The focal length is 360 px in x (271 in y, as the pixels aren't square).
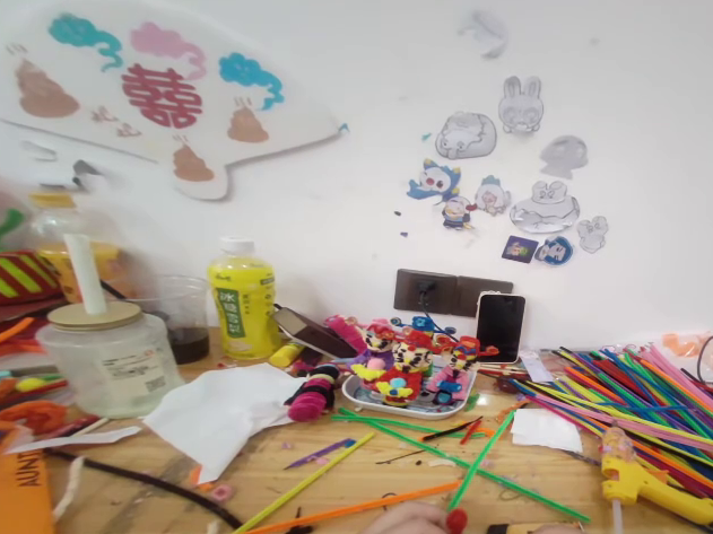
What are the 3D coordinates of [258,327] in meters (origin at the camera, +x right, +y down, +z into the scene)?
(-0.116, 0.107, 0.541)

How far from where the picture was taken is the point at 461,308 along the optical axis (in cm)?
53.6

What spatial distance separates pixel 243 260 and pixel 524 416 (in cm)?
41.3

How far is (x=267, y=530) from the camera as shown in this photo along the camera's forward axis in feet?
0.907

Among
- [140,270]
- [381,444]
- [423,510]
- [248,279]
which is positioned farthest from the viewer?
[140,270]

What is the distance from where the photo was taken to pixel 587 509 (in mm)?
233

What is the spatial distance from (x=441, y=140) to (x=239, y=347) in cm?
42.7

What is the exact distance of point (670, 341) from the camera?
0.462 metres

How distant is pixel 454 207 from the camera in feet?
1.608

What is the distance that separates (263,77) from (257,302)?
12.37 inches

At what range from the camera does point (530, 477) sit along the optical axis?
28.1 centimetres

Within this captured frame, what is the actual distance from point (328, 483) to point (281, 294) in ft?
1.186

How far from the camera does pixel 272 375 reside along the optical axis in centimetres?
48.1

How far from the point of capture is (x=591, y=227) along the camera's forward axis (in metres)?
0.448

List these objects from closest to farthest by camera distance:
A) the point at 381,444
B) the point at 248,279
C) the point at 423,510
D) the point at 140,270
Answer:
the point at 423,510 → the point at 381,444 → the point at 248,279 → the point at 140,270

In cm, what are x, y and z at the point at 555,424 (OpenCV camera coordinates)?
(21.4, 24.0, 34.2)

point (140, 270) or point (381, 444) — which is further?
point (140, 270)

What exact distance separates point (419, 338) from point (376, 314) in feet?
0.654

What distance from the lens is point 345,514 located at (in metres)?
0.278

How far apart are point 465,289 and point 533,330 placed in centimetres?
15.1

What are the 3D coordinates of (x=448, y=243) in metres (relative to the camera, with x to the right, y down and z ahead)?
(0.123, -0.047, 0.511)

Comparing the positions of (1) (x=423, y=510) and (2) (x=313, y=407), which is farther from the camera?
(2) (x=313, y=407)

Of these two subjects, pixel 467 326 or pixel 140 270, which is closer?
pixel 467 326
